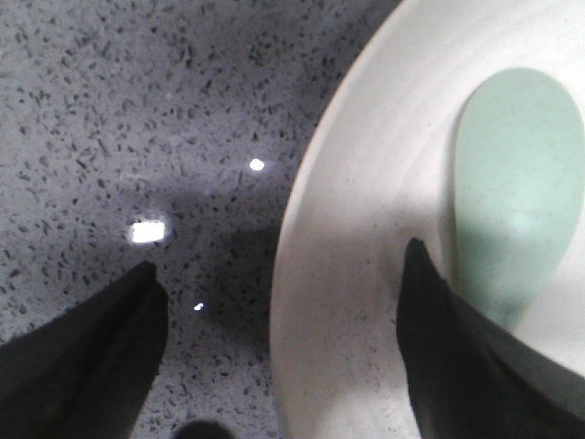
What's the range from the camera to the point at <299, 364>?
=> The point at <299, 364> appears at a camera distance of 12 centimetres.
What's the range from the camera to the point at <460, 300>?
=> The point at <460, 300> appears at a camera distance of 10 centimetres.
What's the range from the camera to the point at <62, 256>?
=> The point at <62, 256> appears at a camera distance of 13 centimetres.
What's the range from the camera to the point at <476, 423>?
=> The point at <476, 423> appears at a camera distance of 8 centimetres.
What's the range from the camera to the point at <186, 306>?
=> The point at <186, 306> appears at a camera distance of 14 centimetres.
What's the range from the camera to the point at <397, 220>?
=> The point at <397, 220> appears at a camera distance of 13 centimetres.
